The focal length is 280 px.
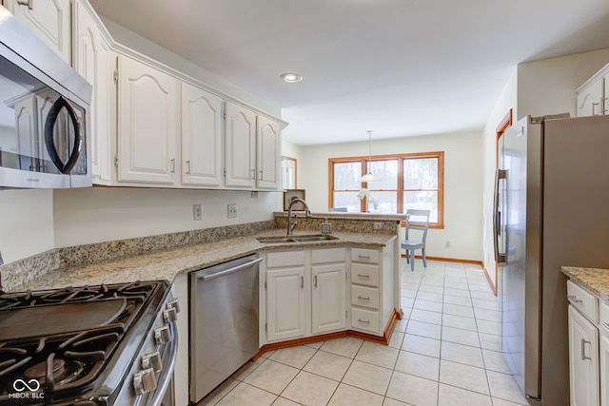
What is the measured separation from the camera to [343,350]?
225 centimetres

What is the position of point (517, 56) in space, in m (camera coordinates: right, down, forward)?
(1.71, -1.18, 2.24)

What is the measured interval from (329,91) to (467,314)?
2783mm

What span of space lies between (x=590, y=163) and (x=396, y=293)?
5.98 feet

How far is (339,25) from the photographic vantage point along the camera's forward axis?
183 cm

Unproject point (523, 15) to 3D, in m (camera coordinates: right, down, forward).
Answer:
(1.36, -1.16, 1.73)

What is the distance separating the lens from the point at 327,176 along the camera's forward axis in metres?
6.39

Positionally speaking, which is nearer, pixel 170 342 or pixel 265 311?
pixel 170 342

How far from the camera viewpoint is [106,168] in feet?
4.87

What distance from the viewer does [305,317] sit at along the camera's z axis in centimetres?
232

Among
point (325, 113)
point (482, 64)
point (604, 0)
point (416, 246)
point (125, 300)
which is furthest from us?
point (416, 246)

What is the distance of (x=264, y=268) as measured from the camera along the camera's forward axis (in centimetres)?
216

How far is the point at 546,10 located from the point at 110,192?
115 inches

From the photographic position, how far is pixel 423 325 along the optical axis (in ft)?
8.79

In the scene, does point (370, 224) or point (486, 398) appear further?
point (370, 224)

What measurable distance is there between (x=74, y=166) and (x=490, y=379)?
262 centimetres

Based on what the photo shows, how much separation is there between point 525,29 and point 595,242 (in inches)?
56.5

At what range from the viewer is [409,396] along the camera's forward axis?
5.68ft

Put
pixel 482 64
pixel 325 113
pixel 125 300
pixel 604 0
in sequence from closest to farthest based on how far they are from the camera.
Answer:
pixel 125 300
pixel 604 0
pixel 482 64
pixel 325 113

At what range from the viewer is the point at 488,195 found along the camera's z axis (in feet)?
13.3

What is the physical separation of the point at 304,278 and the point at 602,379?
1695 mm

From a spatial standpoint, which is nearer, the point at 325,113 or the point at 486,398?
the point at 486,398

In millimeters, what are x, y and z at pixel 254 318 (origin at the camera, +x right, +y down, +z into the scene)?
(-364, 839, 2031)
